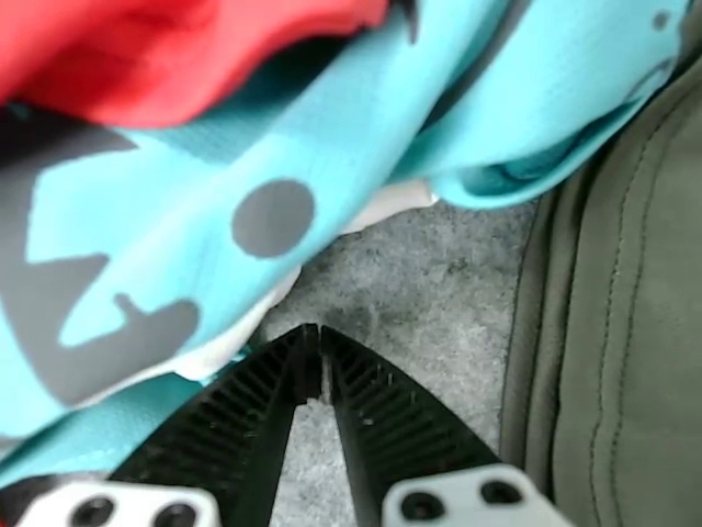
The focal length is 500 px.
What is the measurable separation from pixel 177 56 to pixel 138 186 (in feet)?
0.058

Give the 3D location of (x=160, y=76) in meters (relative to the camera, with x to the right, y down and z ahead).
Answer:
(-0.024, -0.024, 0.067)

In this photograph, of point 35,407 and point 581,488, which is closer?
point 35,407

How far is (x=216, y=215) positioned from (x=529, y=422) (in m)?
0.106

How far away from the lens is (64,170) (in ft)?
0.221

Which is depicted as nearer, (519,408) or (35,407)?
(35,407)

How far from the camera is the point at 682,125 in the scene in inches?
4.84

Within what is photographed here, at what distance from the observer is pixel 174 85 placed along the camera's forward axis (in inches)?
2.60

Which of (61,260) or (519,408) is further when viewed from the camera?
(519,408)

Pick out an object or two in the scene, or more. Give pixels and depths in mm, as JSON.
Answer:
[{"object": "teal shirt", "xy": [219, 166], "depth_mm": 67}]

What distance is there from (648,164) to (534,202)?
0.095ft

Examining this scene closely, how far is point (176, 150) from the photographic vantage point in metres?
0.068

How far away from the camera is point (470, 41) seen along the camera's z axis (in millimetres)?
64

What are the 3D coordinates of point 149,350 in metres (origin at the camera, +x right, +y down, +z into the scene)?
(-0.024, 0.012, 0.065)

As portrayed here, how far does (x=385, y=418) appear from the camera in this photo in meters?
0.093

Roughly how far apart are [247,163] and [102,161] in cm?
2.1

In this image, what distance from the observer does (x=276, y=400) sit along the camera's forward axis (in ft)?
0.333

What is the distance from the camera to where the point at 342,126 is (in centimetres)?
6.2
